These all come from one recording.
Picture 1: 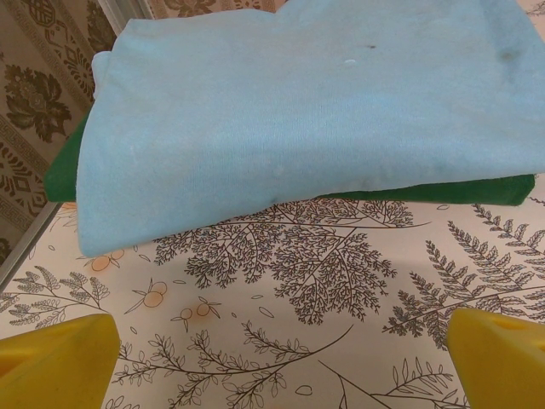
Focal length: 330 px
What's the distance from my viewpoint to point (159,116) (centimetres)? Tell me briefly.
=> Point (159,116) is at a depth of 17.6 cm.
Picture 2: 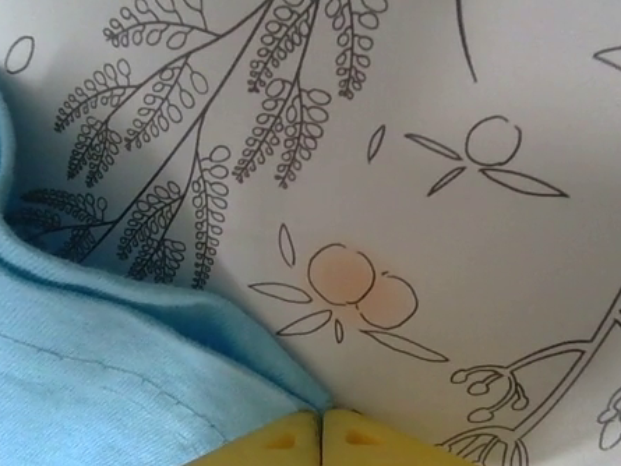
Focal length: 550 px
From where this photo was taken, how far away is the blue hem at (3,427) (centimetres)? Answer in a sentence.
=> The distance from the camera to the blue hem at (3,427) is 11.0 cm.
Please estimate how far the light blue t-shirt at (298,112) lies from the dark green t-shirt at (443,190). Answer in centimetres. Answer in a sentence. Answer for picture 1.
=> A straight line from the light blue t-shirt at (298,112) to the dark green t-shirt at (443,190) would be 8.6 cm long.
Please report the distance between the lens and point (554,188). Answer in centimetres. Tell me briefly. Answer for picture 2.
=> Along the camera's viewing axis, point (554,188) is 6.8 cm out.
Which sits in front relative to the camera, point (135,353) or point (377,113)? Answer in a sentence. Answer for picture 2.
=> Of the two, point (135,353) and point (377,113), the one nearest the camera is point (377,113).
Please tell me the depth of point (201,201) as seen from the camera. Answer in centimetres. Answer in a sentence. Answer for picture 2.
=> Relative to the camera, point (201,201) sits at a depth of 8.5 cm.
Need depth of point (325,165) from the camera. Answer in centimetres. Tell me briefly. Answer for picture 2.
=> Point (325,165) sits 7.7 cm from the camera.
